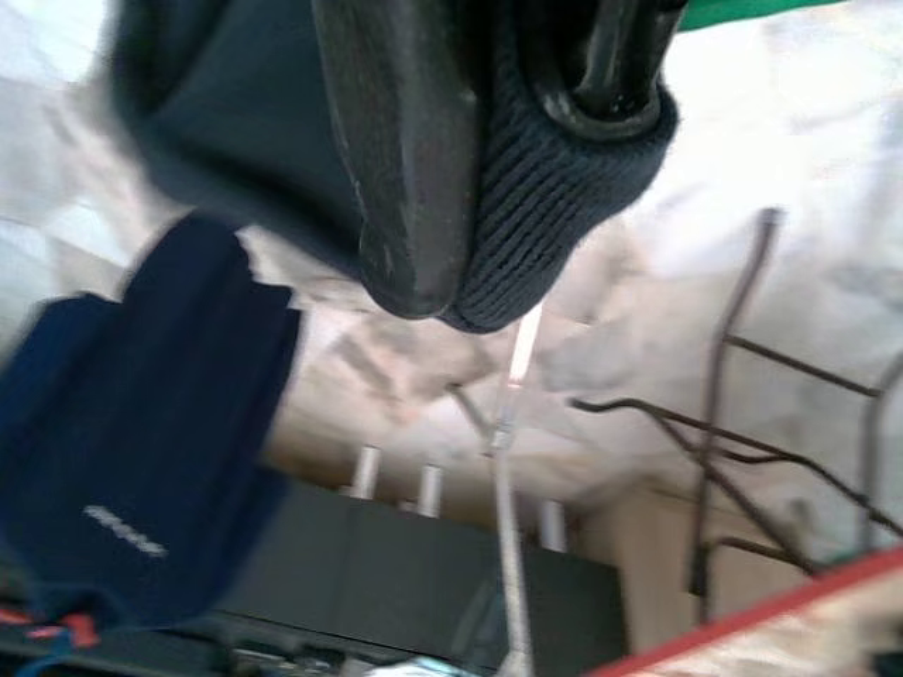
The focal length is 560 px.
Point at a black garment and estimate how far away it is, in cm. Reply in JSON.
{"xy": [110, 501], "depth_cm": 57.4}
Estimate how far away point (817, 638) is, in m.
0.498
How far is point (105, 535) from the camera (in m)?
0.564
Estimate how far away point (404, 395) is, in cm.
128.4
